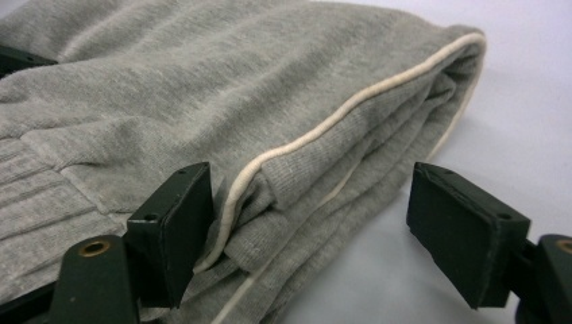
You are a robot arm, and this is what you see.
In this image, the point at column 45, row 103 is behind the point at column 150, row 184 by roughly 1 in.
Measured point to point, the point at column 150, row 184 and the point at column 348, row 24 are 4 in apart.
The depth at the point at column 167, row 147 is 3 in.
In the comparison between the point at column 200, row 177 and the point at column 348, row 24, the closer to the camera is the point at column 200, row 177.
The distance between the lens and the point at column 103, row 172 is 3 in.
From the viewpoint of this photo, the point at column 198, row 251 is 3 in away.
